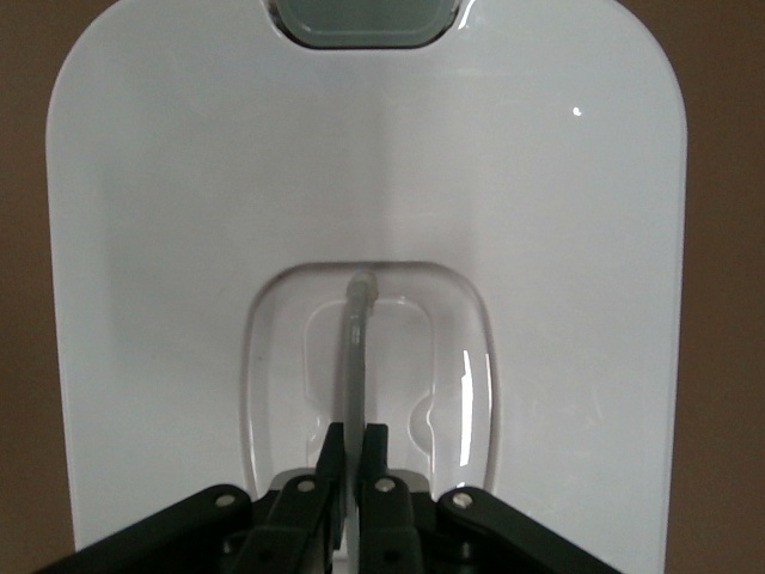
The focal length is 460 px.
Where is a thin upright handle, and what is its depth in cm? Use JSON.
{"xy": [355, 346], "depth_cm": 16.2}
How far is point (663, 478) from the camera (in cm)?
17.9
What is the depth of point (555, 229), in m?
0.166
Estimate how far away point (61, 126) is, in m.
0.162
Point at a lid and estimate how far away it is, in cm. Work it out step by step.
Position in the image: (359, 179)
Edge pixels: (53, 265), (680, 289)
Span in pixels = √((680 - 53)² + (289 - 265)²) = 627 px
True span ≈ 23.0 cm
Depth = focal length × true span / span in pixels = 460 × 23.0 / 627 = 16.9 cm
